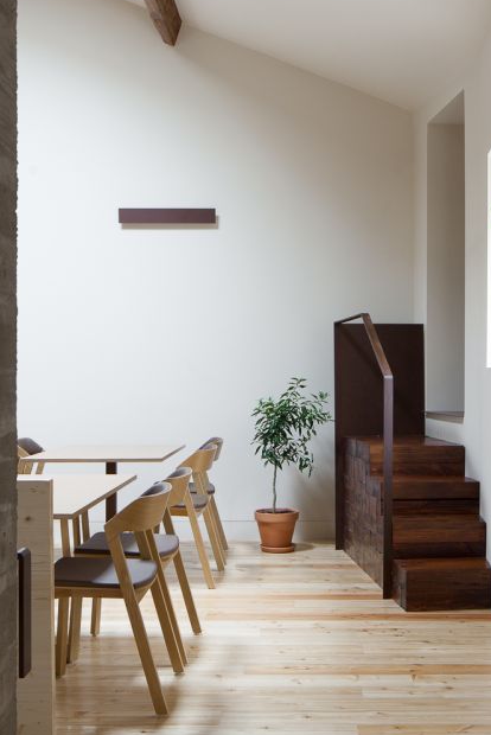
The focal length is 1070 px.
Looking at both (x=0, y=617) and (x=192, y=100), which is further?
(x=192, y=100)

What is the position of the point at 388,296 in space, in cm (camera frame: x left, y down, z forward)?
(-102, -51, 759)

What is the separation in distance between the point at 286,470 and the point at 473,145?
9.21 ft

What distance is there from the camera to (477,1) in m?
5.11

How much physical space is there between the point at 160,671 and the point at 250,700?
541 mm

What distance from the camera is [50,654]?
10.9ft

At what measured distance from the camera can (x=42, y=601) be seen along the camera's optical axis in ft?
10.8

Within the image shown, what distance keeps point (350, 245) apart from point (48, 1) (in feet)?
9.00

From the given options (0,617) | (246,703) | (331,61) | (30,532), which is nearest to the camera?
(0,617)

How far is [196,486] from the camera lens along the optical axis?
6.32m

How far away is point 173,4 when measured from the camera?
702 centimetres

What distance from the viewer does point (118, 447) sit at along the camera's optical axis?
21.5 ft

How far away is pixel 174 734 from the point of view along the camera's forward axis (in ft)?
12.0

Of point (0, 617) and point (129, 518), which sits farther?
point (129, 518)

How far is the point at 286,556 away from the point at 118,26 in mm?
3856

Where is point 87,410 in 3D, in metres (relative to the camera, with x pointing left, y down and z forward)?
(1.10, 0.30, 7.58)

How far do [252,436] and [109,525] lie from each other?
3.79 m

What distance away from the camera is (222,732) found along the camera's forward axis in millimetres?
3653

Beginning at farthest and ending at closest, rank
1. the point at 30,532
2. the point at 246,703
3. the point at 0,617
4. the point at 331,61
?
1. the point at 331,61
2. the point at 246,703
3. the point at 30,532
4. the point at 0,617

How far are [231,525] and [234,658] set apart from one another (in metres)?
3.04

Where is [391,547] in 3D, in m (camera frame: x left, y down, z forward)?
(-0.78, 0.95, 5.66)

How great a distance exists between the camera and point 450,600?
17.4ft

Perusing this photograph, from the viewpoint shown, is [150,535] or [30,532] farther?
[150,535]
